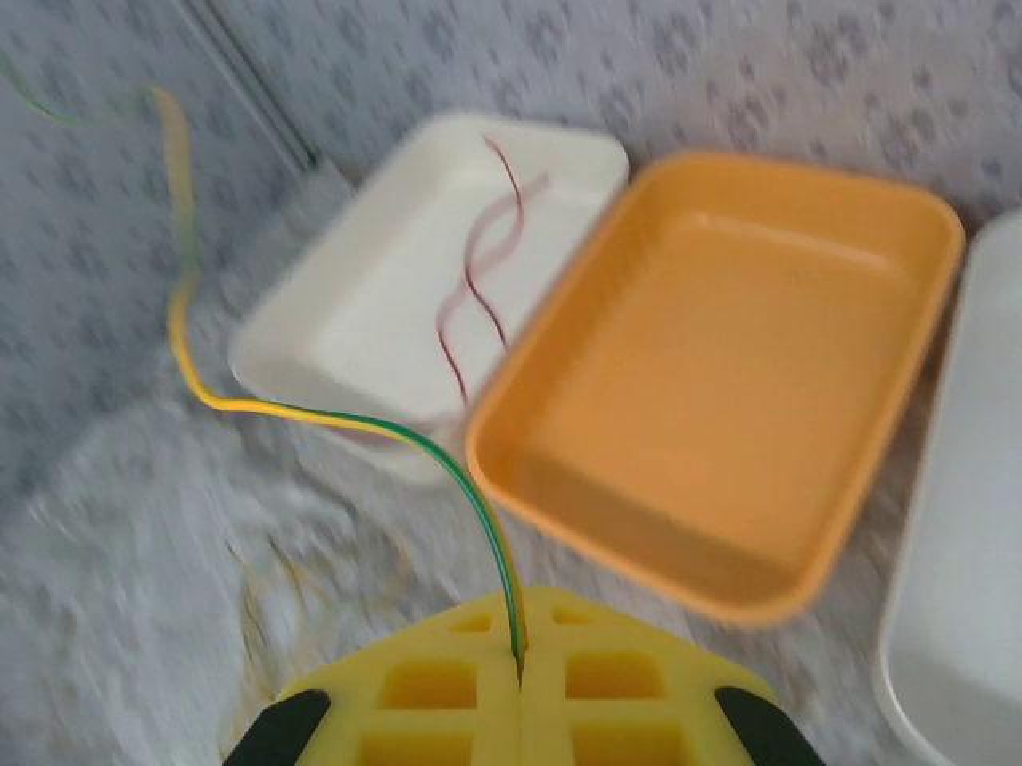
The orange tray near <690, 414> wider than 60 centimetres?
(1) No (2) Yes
1
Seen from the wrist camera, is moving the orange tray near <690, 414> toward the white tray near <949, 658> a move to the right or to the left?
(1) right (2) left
1
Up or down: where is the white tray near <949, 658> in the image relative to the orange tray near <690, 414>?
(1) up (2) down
2
